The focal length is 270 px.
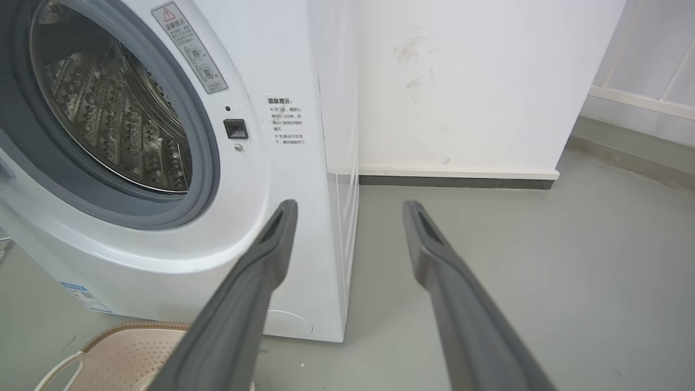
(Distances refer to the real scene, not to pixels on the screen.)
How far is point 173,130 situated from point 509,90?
0.974m

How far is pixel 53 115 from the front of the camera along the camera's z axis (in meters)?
0.412

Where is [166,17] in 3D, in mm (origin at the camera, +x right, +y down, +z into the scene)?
(-159, -157, 232)

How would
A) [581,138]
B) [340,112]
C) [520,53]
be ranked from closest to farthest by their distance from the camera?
[340,112]
[520,53]
[581,138]

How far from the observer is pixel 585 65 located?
0.716m

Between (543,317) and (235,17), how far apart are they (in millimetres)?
776

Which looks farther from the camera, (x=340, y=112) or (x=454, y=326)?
(x=340, y=112)

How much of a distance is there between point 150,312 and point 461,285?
70.6 cm

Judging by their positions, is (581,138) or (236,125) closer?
(236,125)

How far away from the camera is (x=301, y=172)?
294 mm

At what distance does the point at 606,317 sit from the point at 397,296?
472 millimetres

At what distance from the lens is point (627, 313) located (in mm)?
575

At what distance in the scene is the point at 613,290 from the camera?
622mm

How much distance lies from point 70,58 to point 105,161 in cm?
20.3

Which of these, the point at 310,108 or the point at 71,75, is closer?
the point at 310,108

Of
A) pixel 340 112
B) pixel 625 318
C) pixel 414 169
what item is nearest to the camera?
pixel 340 112

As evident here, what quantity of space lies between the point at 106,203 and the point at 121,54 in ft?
1.456

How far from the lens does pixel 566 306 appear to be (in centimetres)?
60.0

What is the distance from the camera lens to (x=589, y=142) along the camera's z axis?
1.106 metres

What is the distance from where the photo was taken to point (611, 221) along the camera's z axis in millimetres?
802

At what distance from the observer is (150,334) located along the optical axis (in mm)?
468

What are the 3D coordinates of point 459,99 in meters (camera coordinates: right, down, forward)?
(0.347, -0.284, 0.806)

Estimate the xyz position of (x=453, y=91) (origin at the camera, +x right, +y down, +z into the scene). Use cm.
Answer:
(32.5, -30.3, 79.6)
